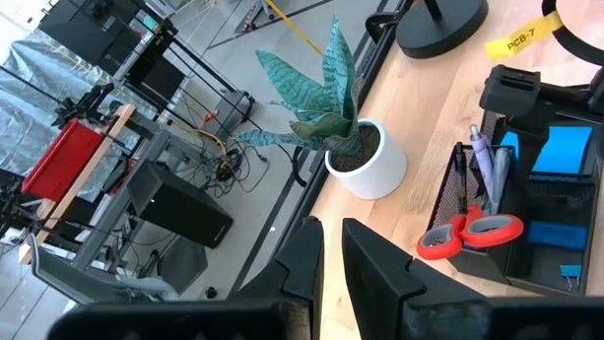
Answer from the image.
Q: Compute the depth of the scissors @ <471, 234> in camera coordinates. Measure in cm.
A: Approximately 22.4 centimetres
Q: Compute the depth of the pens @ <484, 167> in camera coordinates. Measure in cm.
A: Approximately 28.6 centimetres
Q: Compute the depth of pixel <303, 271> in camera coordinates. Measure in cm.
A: Approximately 6.7 centimetres
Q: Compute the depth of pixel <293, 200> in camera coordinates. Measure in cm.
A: Approximately 192.5 centimetres
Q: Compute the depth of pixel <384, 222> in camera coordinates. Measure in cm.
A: Approximately 43.3 centimetres
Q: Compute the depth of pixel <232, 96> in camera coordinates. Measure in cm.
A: Approximately 300.6 centimetres
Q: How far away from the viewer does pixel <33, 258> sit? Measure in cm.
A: Approximately 107.8 centimetres
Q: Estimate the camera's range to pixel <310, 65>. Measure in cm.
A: Approximately 262.3 centimetres
